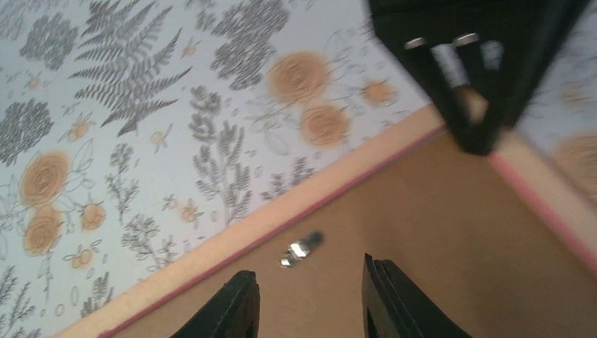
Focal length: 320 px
**Question:** Roughly how far is the spot at pixel (449, 121) from the spot at pixel (226, 101) in the actual scene?
a. 14 cm
b. 37 cm
c. 61 cm
d. 23 cm
**Answer:** a

**Question:** Along the viewing direction, how far away is the spot at pixel (214, 30)?
a. 25 cm
b. 12 cm
**Answer:** a

**Question:** how far between the spot at pixel (171, 174) and the spot at pixel (24, 62)
a. 20 cm
b. 14 cm
**Answer:** a

**Question:** Find the distance between the spot at pixel (8, 212) and the camera.
a. 7 cm
b. 23 cm
c. 13 cm
**Answer:** b

**Question:** Tell me if the spot at pixel (24, 62) is nearer to the camera than 10 cm.
a. Yes
b. No
**Answer:** b

